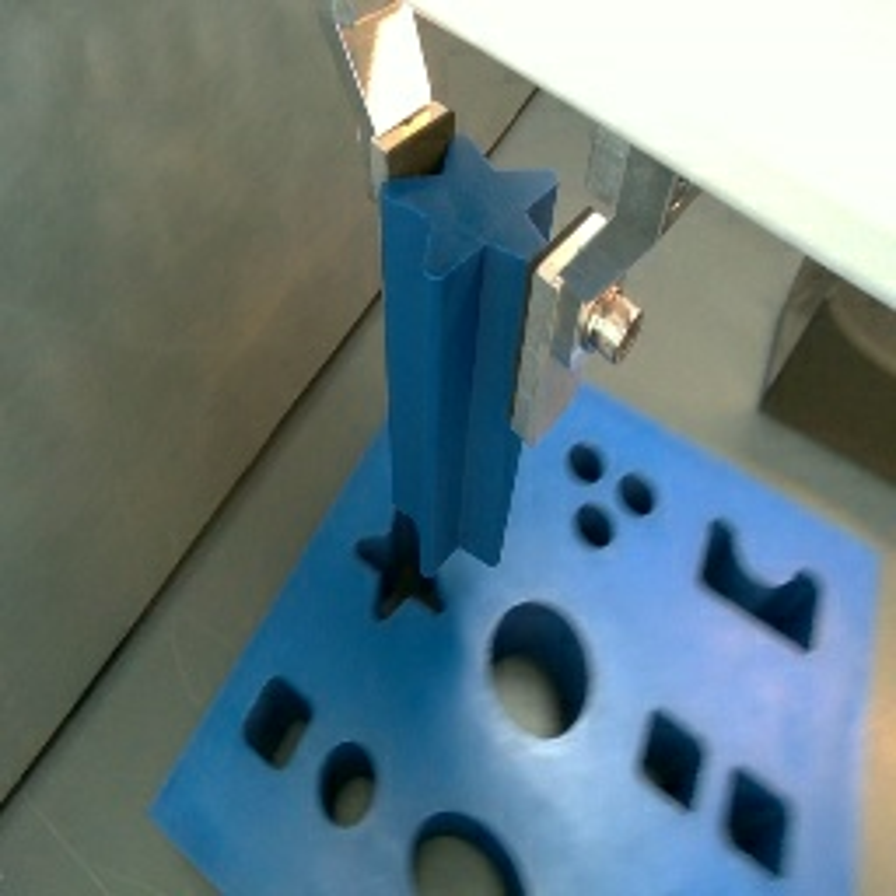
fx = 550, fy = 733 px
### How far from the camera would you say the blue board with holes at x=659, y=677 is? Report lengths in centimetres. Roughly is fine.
22

